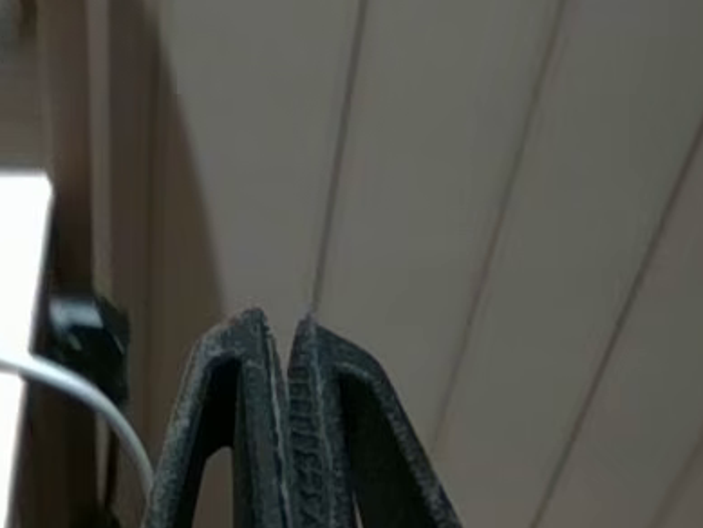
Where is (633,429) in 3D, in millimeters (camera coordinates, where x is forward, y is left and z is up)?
(994, -228, -138)

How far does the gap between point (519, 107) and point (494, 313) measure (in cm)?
18.2

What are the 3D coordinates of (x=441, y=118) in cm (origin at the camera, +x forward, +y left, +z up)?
(75.9, -5.2, 8.9)

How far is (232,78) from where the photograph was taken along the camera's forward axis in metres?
0.717

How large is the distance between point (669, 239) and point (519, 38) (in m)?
0.205

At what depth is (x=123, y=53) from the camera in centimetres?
69.5

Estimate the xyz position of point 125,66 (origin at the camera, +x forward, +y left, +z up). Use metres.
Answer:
(0.701, 0.136, 0.117)

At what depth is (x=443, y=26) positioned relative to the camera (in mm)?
714

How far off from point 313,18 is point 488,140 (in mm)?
149

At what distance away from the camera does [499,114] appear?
2.512ft

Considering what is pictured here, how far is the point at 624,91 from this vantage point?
2.509ft

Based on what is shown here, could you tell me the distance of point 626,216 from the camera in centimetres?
83.4

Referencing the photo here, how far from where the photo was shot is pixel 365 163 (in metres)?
0.776

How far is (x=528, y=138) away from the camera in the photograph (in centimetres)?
78.2

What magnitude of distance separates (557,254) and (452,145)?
0.131m

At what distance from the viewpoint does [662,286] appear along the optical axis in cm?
88.3
